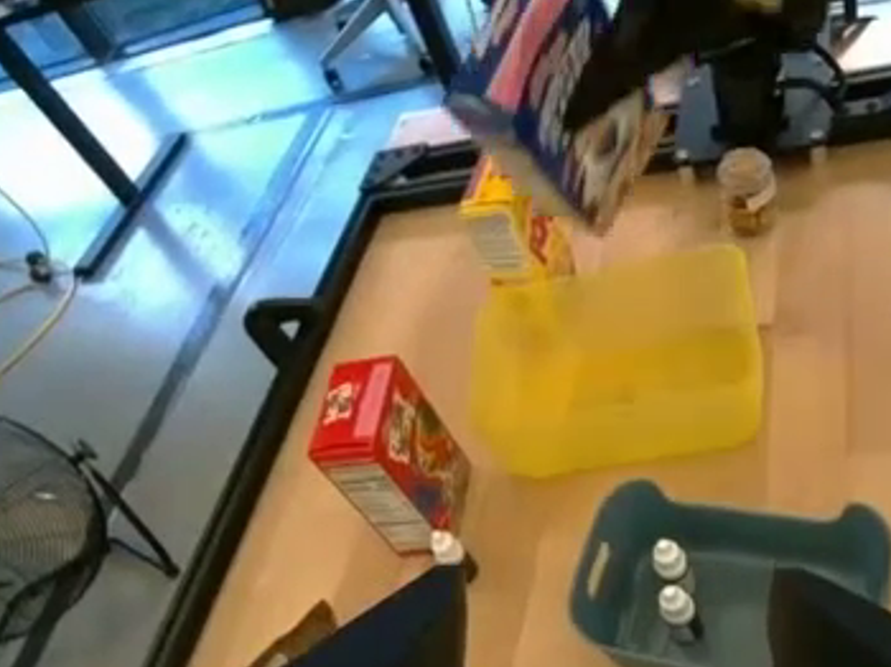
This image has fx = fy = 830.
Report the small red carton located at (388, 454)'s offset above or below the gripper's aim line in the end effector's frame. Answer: down: 4.1 inches
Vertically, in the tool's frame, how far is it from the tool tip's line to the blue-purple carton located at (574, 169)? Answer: up: 2.0 inches
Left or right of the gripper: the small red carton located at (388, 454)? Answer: left
